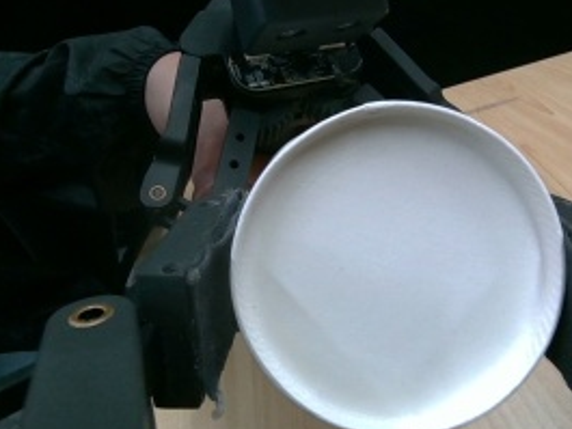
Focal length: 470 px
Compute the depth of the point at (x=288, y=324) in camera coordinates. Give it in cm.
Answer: The camera is separated from the point at (x=288, y=324) by 8.6 centimetres.
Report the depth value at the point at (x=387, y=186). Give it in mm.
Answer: The distance from the camera to the point at (x=387, y=186) is 85 millimetres.
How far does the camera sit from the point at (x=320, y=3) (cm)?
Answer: The depth of the point at (x=320, y=3) is 13.1 centimetres.
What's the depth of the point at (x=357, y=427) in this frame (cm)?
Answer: The camera sees the point at (x=357, y=427) at a depth of 7.9 centimetres.
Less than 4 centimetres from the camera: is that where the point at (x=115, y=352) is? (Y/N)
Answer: N.
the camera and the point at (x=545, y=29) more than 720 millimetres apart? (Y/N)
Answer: Y.
